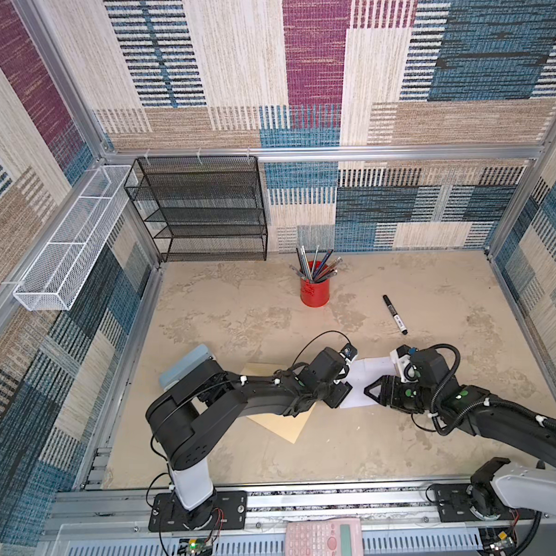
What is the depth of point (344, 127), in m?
0.92
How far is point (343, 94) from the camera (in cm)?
85.2
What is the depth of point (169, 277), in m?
1.20
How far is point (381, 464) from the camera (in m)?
0.81
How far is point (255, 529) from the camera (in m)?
0.73
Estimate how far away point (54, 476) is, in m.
0.77
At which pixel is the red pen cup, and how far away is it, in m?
(314, 293), 1.036 m
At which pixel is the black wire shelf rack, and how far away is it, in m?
(192, 208), 1.105 m
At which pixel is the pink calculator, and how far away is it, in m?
(320, 537), 0.707 m
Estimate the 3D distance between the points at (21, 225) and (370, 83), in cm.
80.7
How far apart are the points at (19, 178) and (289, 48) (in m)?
0.61
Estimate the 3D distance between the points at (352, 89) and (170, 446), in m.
0.83
